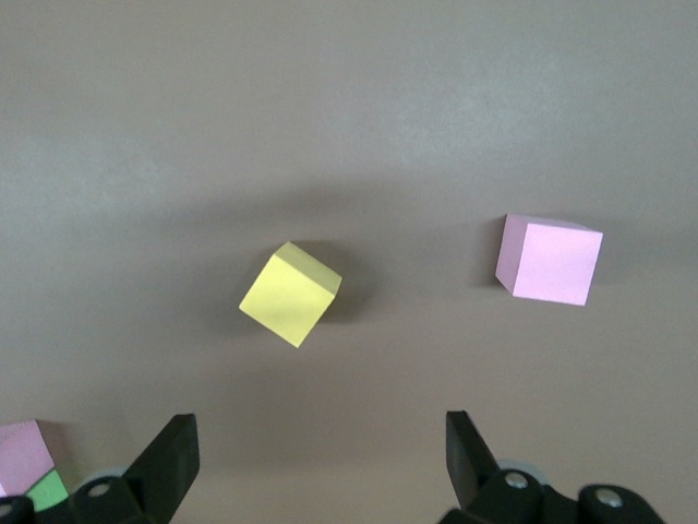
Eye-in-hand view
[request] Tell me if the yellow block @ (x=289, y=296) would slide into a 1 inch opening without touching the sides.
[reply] Nope.
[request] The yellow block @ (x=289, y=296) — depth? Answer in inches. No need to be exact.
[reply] 14
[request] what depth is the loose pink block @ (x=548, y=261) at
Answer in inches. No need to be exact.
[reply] 13
